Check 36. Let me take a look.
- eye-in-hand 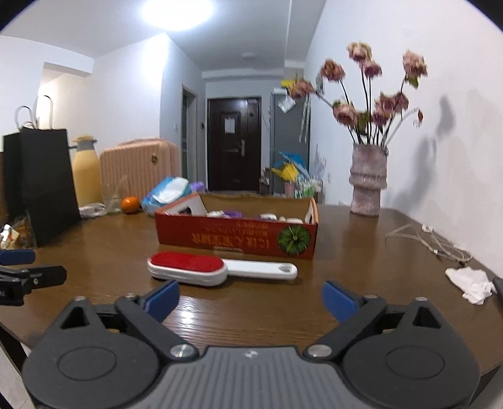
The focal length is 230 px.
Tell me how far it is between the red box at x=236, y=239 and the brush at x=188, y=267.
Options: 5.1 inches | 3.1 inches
5.1 inches
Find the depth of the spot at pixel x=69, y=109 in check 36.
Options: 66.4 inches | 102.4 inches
102.4 inches
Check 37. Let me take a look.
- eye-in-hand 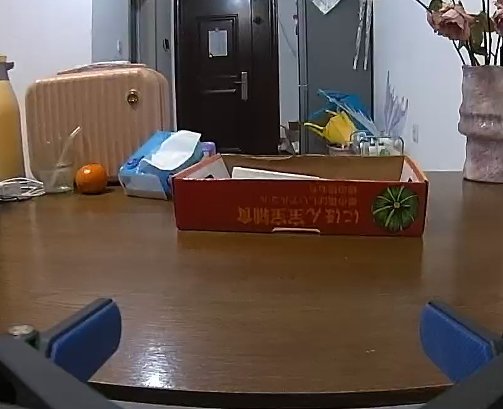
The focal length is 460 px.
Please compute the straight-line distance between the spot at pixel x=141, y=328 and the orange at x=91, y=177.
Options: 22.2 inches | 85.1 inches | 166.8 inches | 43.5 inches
22.2 inches
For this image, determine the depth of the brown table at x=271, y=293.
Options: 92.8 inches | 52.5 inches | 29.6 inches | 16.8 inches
16.8 inches
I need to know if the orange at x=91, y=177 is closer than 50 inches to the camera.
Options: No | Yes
Yes
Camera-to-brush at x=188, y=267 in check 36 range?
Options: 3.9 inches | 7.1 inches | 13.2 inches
13.2 inches
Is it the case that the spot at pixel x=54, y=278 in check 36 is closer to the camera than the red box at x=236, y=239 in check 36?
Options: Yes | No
Yes
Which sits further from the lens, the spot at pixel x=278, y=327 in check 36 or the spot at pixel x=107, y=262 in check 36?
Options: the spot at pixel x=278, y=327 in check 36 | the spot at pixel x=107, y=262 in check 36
the spot at pixel x=107, y=262 in check 36
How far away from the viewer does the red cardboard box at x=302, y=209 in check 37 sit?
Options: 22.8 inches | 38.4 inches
22.8 inches
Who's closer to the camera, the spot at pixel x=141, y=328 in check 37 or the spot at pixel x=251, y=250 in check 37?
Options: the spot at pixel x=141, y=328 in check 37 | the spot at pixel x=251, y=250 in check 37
the spot at pixel x=141, y=328 in check 37
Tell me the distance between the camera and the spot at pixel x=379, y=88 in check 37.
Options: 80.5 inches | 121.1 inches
121.1 inches
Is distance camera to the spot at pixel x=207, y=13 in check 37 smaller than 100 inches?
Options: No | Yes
No
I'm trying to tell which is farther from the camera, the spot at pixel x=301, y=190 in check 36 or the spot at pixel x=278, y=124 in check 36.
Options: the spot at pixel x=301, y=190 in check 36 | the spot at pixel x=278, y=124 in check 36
the spot at pixel x=278, y=124 in check 36
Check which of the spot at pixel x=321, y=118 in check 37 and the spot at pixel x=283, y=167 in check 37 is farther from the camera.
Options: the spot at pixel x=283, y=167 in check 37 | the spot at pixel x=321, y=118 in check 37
the spot at pixel x=321, y=118 in check 37
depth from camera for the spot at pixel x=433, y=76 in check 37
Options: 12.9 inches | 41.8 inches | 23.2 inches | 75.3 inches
75.3 inches
